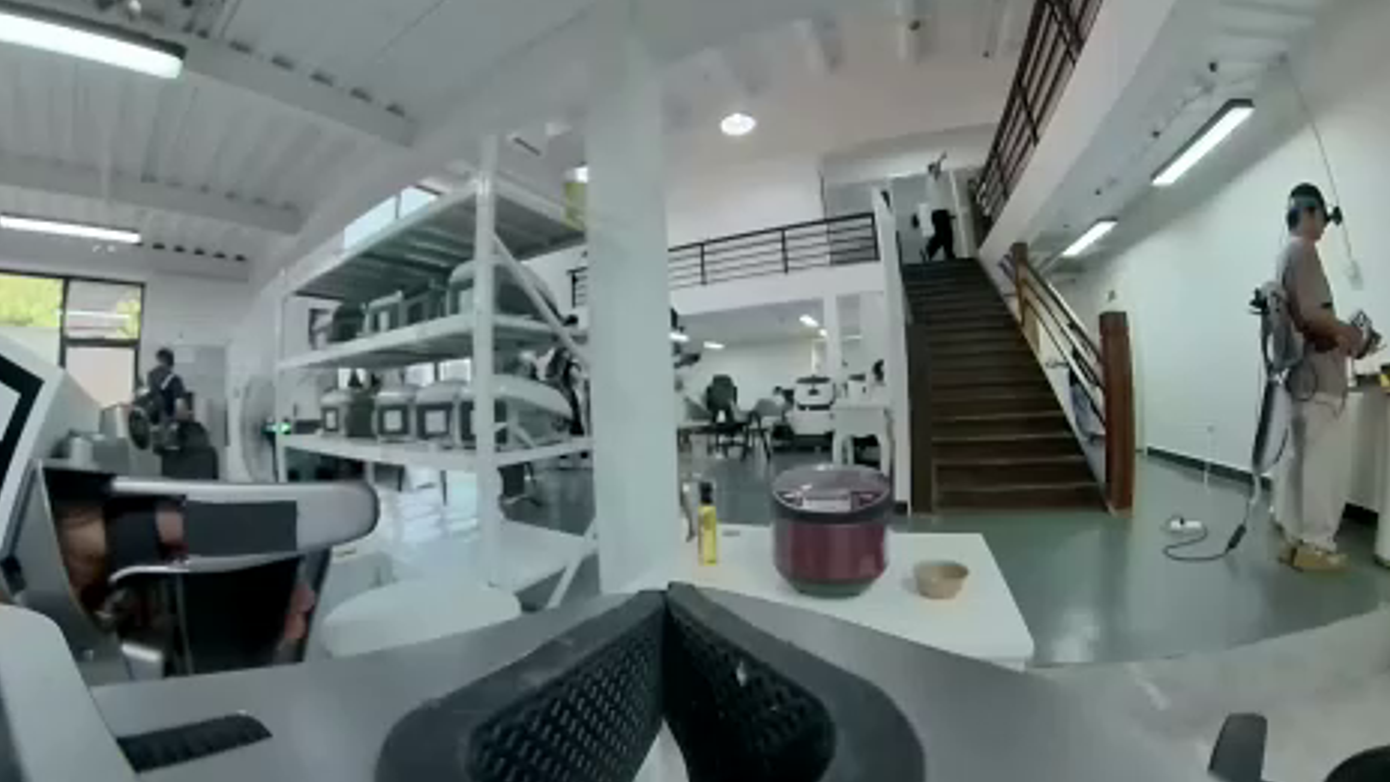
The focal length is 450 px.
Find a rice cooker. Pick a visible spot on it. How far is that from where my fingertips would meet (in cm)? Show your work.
Where the fingertips would meet: pixel (639, 583), depth ≈ 10.7 cm
Rice cooker: pixel (831, 531), depth ≈ 78.0 cm
Forward = object depth - fingertip depth = 78.0 - 10.7 = 67.3 cm
Right of the fingertips ≈ 30.8 cm
Down from the fingertips ≈ 24.2 cm
Total distance = √(forward² + right² + down²) = √(67.3² + 30.8² + 24.2²) = 77.9 cm
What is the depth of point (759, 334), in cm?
794.5
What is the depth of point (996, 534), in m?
2.24
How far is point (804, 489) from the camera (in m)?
0.88
